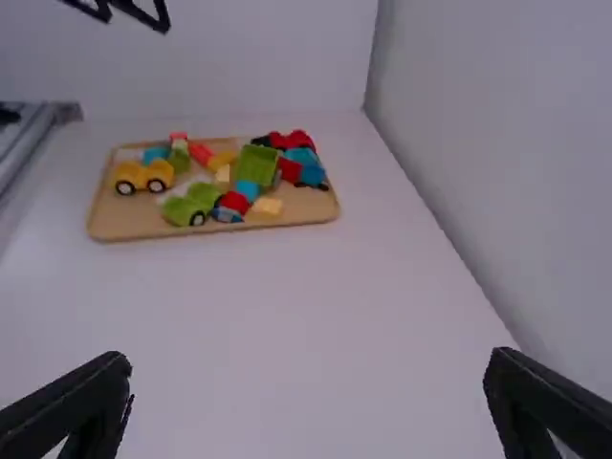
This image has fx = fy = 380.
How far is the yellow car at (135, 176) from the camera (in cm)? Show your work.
Real span ≈ 9.3 cm
Edge pixels: (113, 179), (174, 173)
Apparent span = √((174 - 113)² + (179 - 173)²) = 61 px
Depth = focal length · real span / apparent span = 380 · 9.3 / 61 = 57.9 cm
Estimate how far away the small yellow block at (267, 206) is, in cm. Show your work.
Real span ≈ 4.4 cm
Edge pixels: (254, 203), (281, 209)
Apparent span = √((281 - 254)² + (209 - 203)²) = 28 px
Depth = focal length · real span / apparent span = 380 · 4.4 / 28 = 59.7 cm
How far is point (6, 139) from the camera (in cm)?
65.0
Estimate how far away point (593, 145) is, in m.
0.359
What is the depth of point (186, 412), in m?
0.365
